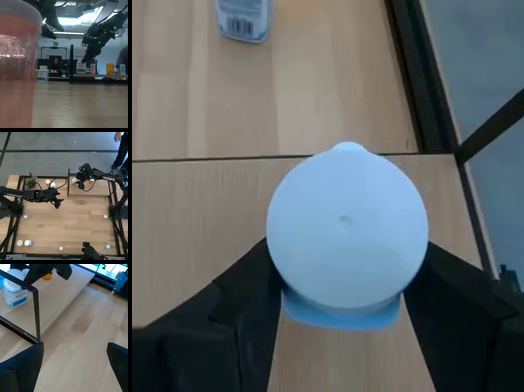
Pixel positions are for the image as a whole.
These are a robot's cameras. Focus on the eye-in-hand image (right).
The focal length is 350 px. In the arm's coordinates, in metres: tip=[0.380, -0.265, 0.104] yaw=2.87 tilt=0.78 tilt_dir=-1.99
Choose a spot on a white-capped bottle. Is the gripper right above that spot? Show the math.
White-capped bottle: at (346, 235)
Going straight down, the gripper lands at: (344, 253)
Offset right in the picture: about -0.006 m
Offset up in the picture: about -0.003 m
Picture right, in the arm's axes = (cos(yaw), sin(yaw)) = (cos(2.87), sin(2.87)) = (-0.963, 0.268)
Picture up, in the arm's axes = (-sin(yaw), cos(yaw)) = (-0.268, -0.963)
Move = offset right * picture right + offset up * picture up = -0.006 * (-0.963, 0.268) + (-0.003) * (-0.268, -0.963) = (0.007, 0.001) m
Goal = tip + move = (0.380, -0.265) + (0.007, 0.001) = (0.387, -0.264) m
Length of the move = sqrt(0.007^2 + 0.001^2) = 0.007 m
Lined up (within 0.02 m)? 0.007 < 0.02, so yes
